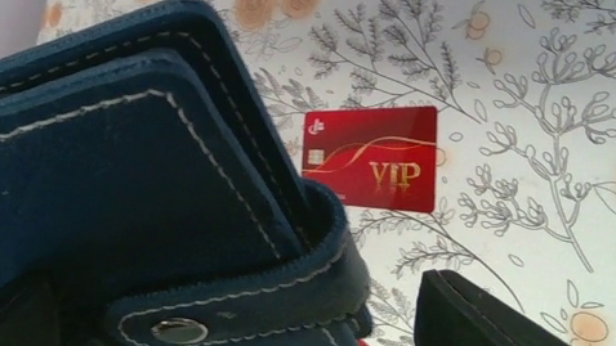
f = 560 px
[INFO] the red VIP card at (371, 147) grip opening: 5.3 centimetres
